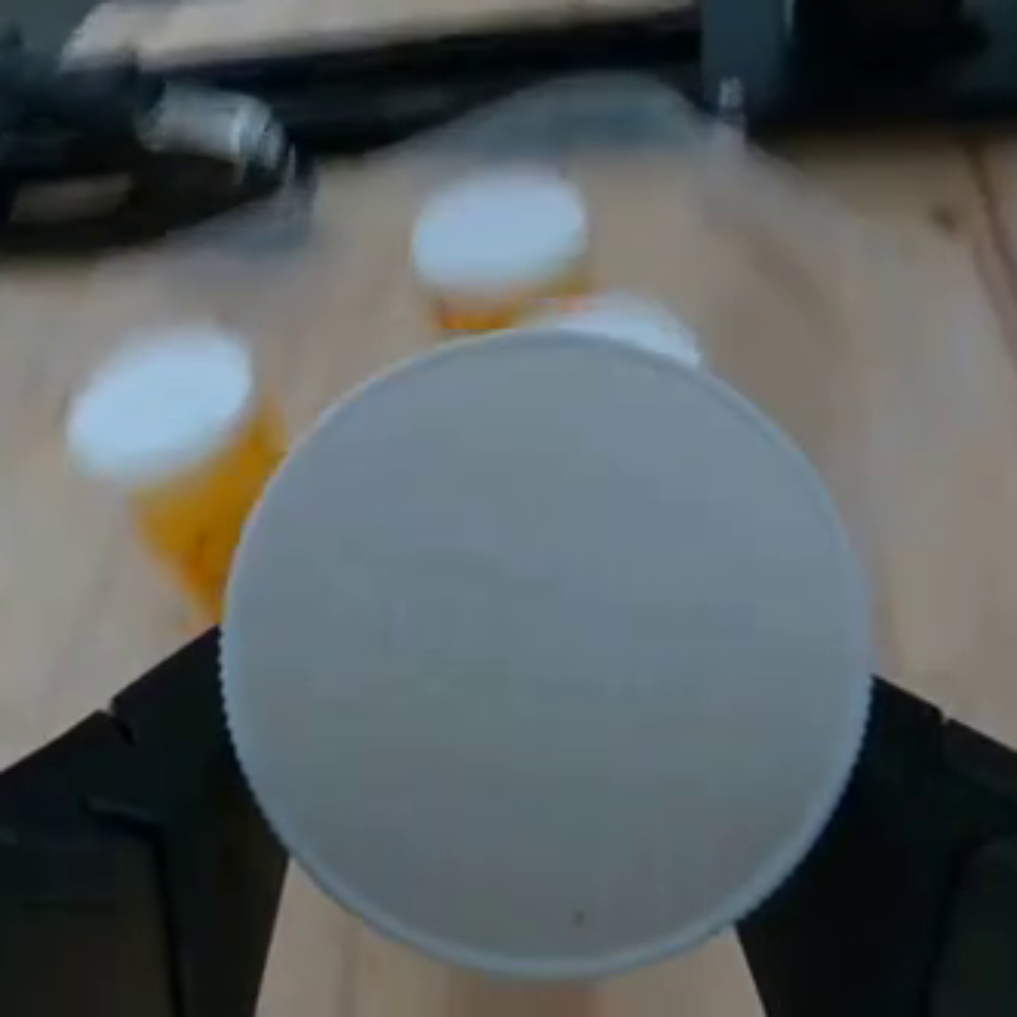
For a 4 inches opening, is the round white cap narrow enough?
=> Yes.
